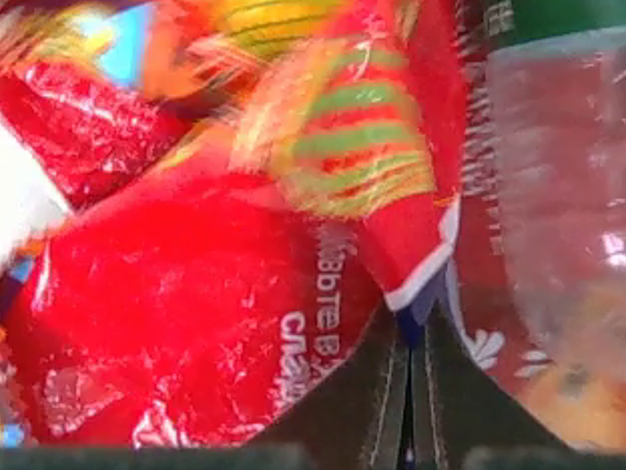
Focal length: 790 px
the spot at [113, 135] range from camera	13 centimetres
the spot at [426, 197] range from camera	11 centimetres
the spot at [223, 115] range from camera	12 centimetres
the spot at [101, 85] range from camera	12 centimetres
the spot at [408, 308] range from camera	11 centimetres
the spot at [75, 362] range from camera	13 centimetres
